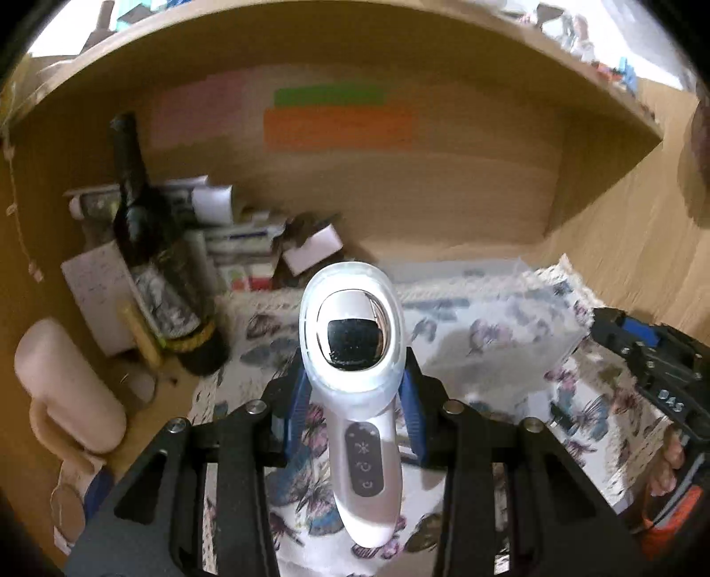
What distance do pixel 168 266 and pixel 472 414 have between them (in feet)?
0.808

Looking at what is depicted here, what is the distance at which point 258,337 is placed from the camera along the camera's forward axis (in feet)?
1.046

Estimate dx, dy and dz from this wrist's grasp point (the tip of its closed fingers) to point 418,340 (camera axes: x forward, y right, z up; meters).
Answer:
(0.200, 0.080, -0.032)

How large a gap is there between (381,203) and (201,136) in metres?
0.283

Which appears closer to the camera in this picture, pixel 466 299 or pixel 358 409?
pixel 358 409

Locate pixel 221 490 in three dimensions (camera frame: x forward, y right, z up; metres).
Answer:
(0.044, -0.031, -0.047)

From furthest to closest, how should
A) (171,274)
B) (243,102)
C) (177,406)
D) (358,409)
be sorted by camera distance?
(243,102) > (177,406) > (171,274) > (358,409)

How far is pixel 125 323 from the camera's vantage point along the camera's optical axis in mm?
241

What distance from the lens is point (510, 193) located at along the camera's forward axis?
0.410 metres

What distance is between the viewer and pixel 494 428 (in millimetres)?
67

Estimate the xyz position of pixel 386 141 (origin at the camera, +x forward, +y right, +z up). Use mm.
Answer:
(342, 44, 202)

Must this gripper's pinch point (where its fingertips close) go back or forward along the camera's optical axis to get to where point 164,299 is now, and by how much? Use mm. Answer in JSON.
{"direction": "forward", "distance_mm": 77}

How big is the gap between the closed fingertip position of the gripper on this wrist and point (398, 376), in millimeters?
36

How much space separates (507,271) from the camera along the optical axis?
36.3 cm

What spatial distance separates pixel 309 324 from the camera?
0.332ft

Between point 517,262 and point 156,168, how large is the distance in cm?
55.3

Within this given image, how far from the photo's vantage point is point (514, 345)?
31.7cm

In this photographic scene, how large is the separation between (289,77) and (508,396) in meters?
0.470

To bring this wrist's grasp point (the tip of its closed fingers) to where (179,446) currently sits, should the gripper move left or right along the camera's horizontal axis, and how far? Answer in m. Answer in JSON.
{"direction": "left", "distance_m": 0.049}

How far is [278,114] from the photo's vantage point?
0.296 meters

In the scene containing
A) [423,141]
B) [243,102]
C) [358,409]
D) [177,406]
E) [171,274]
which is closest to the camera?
[358,409]

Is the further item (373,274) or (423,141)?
(423,141)

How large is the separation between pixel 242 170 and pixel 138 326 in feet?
0.811

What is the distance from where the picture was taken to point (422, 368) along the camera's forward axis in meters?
0.293

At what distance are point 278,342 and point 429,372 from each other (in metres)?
0.178

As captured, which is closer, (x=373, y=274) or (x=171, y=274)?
(x=373, y=274)

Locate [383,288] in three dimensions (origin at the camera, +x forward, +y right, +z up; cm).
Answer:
(10.6, 1.1, -0.1)
